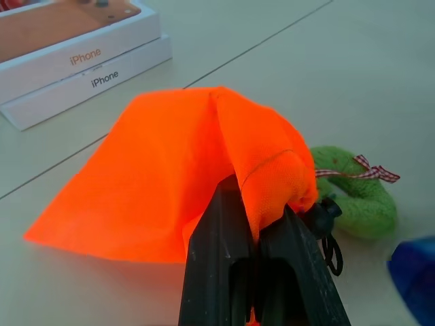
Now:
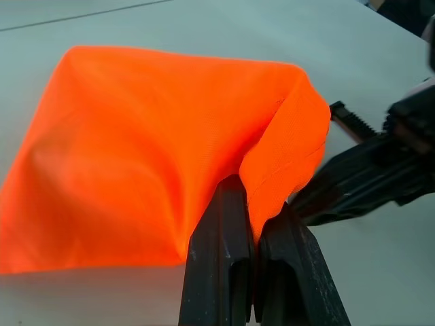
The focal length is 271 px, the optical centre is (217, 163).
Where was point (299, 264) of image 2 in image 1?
on the gripper
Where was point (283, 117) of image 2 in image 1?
moved
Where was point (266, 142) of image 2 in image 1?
moved
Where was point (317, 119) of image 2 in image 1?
moved
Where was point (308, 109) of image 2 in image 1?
moved
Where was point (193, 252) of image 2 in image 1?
on the gripper
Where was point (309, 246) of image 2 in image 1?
on the gripper
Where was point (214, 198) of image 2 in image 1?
on the gripper
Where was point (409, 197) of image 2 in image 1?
out of view
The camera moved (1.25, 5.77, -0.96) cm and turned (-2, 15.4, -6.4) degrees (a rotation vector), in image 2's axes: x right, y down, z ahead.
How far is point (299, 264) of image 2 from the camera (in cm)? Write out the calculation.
Same point in image 1: it moves with the camera, so can't triangulate
Depth by eye ≈ 5.9 cm
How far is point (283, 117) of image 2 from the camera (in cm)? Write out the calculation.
Same point in image 1: it moved, so can't triangulate
Depth by eye ≈ 7.8 cm
